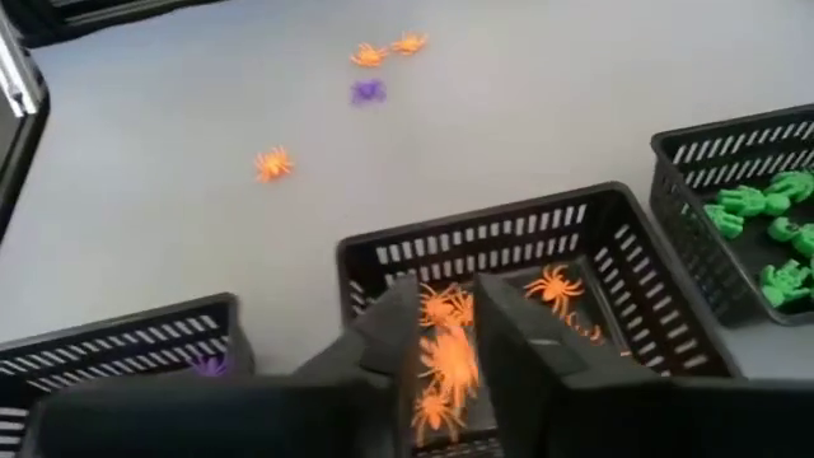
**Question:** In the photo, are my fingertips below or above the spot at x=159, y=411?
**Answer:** above

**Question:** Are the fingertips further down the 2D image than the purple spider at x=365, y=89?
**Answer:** yep

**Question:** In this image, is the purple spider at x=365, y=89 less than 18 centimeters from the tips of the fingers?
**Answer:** nope

